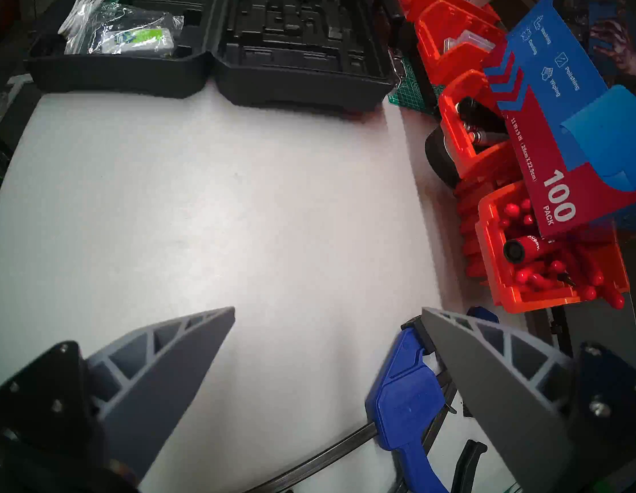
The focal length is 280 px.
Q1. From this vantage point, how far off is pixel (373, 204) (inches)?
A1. 13.2 inches

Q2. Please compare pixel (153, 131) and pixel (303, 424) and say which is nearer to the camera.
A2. pixel (303, 424)

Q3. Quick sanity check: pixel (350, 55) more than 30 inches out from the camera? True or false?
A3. false

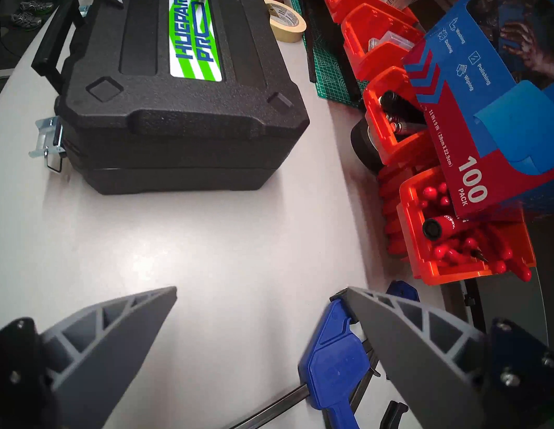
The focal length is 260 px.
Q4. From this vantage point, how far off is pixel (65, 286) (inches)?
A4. 7.7 inches

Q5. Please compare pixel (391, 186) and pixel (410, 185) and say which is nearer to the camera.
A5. pixel (410, 185)

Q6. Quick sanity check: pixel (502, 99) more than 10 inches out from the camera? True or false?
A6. false

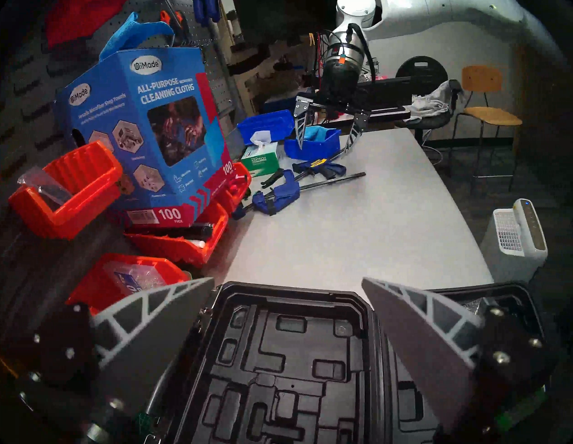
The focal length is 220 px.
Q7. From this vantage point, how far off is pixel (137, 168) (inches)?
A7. 10.6 inches

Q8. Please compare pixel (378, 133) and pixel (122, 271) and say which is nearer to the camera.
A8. pixel (122, 271)

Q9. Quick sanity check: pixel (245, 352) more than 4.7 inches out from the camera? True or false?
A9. true

